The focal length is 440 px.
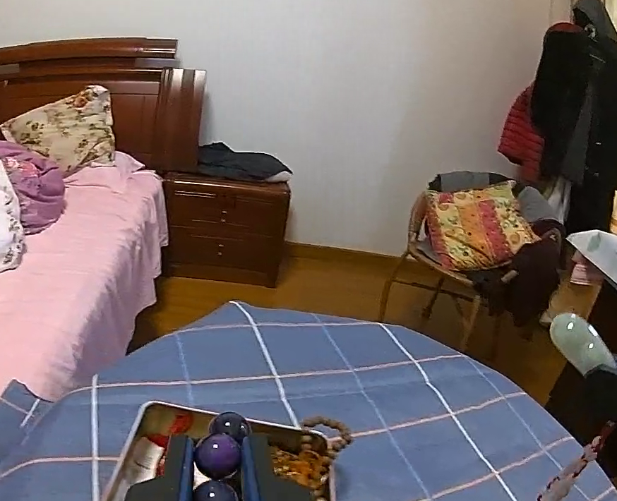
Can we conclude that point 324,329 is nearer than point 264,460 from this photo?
No

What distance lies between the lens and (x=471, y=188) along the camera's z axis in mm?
1749

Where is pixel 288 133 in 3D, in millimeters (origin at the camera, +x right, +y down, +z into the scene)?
(-81, -587, 2125)

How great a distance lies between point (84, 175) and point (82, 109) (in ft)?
1.071

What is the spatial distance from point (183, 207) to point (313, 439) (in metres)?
1.569

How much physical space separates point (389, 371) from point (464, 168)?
2.145 meters

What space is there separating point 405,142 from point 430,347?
1.881 metres

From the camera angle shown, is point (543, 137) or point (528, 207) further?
point (543, 137)

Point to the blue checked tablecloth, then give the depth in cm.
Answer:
[421, 385], 47.1 cm

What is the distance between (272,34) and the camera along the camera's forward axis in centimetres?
193.1

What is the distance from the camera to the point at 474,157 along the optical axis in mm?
2351

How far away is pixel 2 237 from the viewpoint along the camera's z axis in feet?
2.678

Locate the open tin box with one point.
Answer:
[138, 463]

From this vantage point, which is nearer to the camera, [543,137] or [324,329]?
[324,329]

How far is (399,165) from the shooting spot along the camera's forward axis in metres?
2.295

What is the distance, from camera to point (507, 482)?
0.354 meters

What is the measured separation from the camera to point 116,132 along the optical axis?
5.594 feet

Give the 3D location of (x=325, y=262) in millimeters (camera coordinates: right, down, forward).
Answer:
(94, 65, 2368)

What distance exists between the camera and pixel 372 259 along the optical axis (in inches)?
96.40
